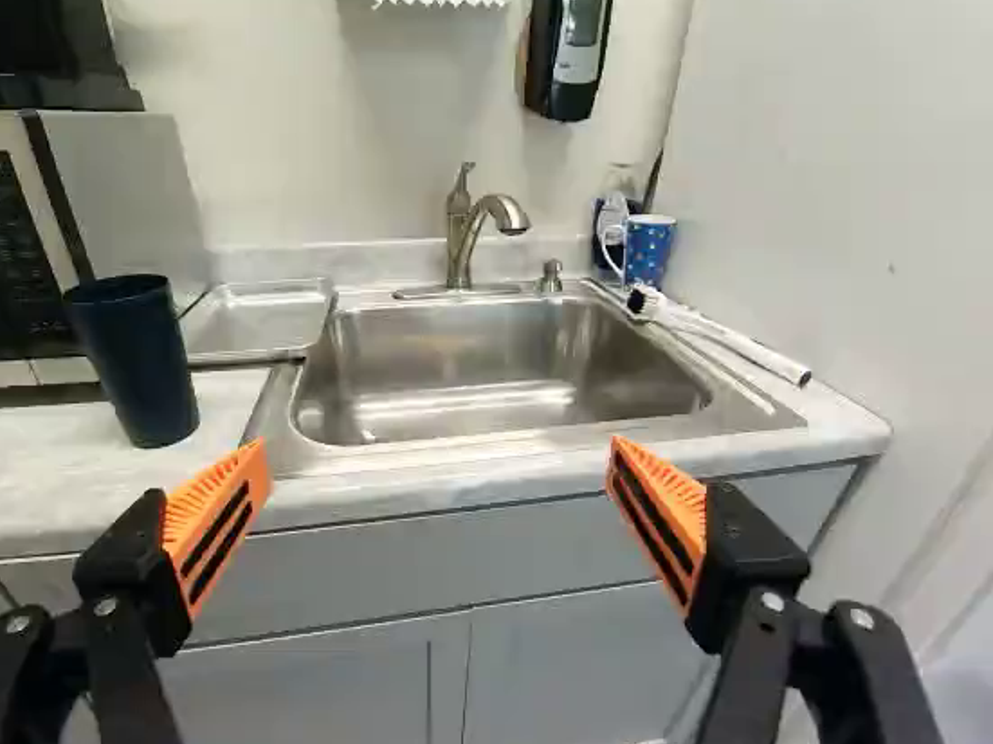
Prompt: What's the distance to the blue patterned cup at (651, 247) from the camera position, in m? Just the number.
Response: 0.813

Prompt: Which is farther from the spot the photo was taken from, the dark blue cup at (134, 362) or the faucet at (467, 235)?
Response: faucet

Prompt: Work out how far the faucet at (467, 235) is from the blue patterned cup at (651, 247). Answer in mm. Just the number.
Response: 355

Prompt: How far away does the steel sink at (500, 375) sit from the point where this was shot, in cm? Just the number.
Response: 88.6

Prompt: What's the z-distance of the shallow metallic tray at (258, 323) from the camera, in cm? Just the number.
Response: 73.9

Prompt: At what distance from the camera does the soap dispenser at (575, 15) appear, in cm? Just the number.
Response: 69.5

